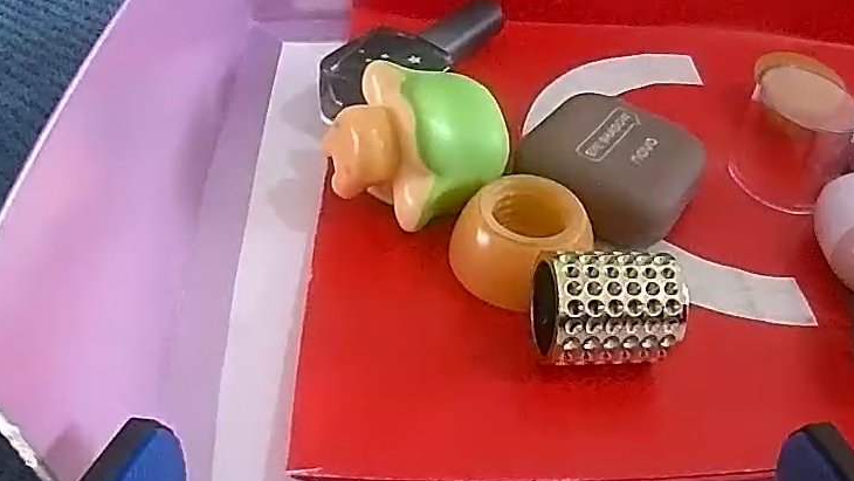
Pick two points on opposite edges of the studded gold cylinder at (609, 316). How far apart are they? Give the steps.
Real size ≈ 2.6 cm
Edges: (609, 248), (609, 366)
Size in pixels = 366 − 248 = 118 px
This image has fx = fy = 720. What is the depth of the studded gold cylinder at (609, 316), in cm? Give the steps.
Distance = focal length × real size ÷ size in pixels = 720 × 2.6 ÷ 118 = 15.9 cm
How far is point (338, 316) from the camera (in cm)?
17.1
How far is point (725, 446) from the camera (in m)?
0.152
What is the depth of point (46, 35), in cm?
26.5
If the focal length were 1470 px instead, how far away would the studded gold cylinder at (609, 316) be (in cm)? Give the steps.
Distance = focal length × real size ÷ size in pixels = 1470 × 2.6 ÷ 118 = 32.4 cm
